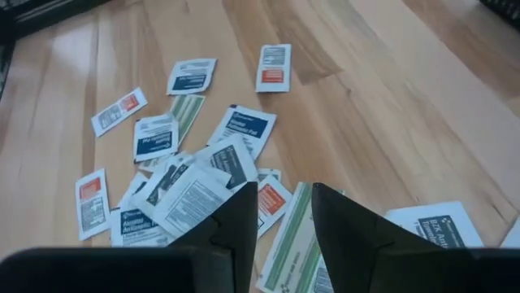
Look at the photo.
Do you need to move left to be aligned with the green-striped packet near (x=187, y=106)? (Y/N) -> Y.
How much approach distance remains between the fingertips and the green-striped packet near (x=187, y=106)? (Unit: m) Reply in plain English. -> Approx. 0.171 m.
